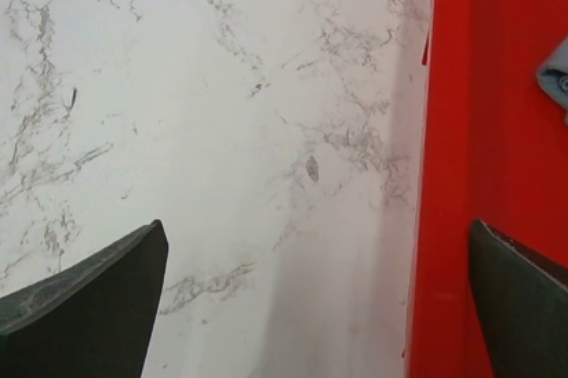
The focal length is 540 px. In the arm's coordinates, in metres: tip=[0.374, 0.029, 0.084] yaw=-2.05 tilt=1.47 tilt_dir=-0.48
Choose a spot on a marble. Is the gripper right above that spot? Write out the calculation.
Marble: pixel (141, 26)
Going straight down, the gripper lands at: (310, 328)
Gap right in the picture ≈ -0.094 m
Gap up in the picture ≈ 0.164 m
Picture right, in the arm's axes = (cos(yaw), sin(yaw)) = (cos(-2.05), sin(-2.05)) = (-0.461, -0.887)
Picture up, in the arm's axes = (-sin(yaw), cos(yaw)) = (0.887, -0.461)
Move = gap right × picture right + gap up × picture up = -0.094 × (-0.461, -0.887) + 0.164 × (0.887, -0.461) = (0.189, 0.008) m
New position = tip + move = (0.374, 0.029) + (0.189, 0.008) = (0.563, 0.037) m
Length of the move = √(0.189² + 0.008²) = 0.189 m
Lined up (within 0.02 m)? 0.189 ≥ 0.02, so no
